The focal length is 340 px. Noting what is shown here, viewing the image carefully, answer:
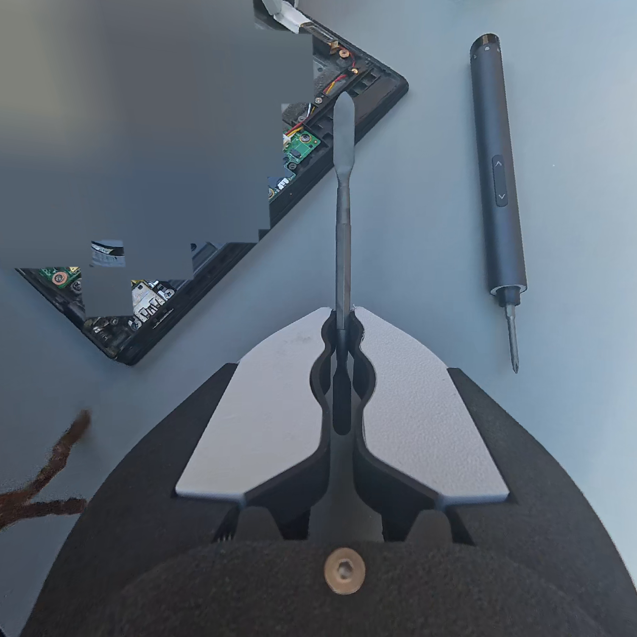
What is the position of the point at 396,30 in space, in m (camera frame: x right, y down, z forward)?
(0.050, -0.180, 0.220)

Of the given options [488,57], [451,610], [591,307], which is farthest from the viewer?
[488,57]

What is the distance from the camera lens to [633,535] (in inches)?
5.13

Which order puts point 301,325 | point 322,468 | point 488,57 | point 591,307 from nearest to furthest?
point 322,468
point 301,325
point 591,307
point 488,57

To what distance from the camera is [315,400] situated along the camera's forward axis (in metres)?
0.08

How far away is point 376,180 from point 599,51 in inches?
6.63

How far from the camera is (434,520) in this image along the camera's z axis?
0.185ft

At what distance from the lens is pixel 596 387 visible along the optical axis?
14.9 centimetres

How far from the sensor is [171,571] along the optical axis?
0.161 ft

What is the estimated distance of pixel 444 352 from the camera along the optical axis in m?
0.16

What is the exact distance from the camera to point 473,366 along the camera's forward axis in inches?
6.15

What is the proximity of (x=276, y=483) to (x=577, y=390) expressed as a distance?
0.508ft

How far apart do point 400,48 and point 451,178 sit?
97mm

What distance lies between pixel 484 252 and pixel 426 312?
4.5 centimetres

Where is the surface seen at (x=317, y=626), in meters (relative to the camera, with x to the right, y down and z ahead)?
(0.000, 0.040, 0.042)

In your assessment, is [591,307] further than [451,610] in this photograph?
Yes

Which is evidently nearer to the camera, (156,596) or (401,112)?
(156,596)

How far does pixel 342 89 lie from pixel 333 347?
5.98 inches

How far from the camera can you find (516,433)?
0.07 metres

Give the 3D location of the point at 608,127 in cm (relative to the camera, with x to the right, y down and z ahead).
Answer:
(16.8, -11.0, 19.0)

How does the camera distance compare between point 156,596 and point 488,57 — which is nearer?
point 156,596

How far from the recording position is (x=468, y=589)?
0.04 meters

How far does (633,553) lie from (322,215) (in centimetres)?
20.7
